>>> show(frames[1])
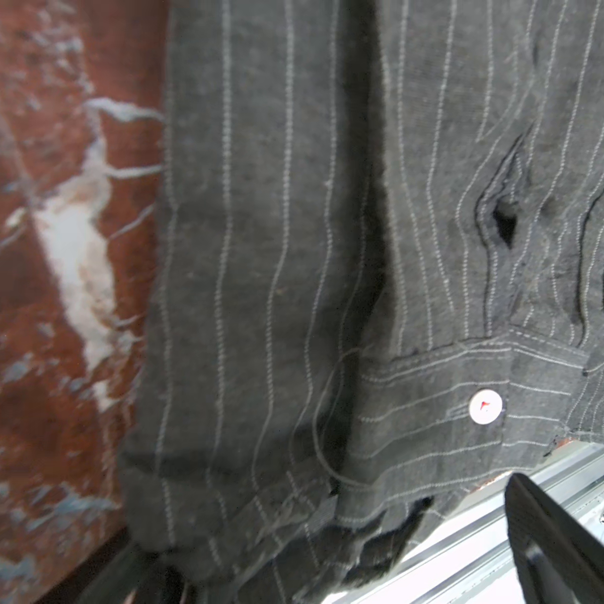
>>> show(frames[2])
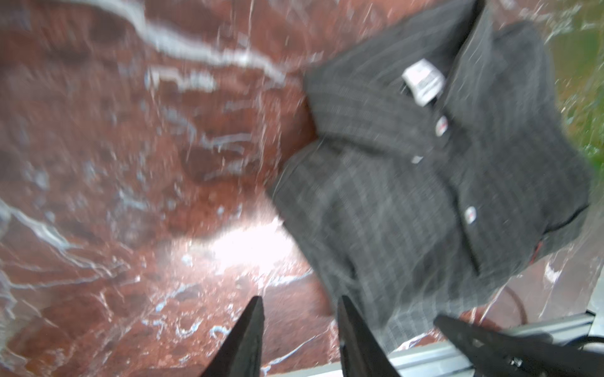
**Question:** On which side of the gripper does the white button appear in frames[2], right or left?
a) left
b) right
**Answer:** b

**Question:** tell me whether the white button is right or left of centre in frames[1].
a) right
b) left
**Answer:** a

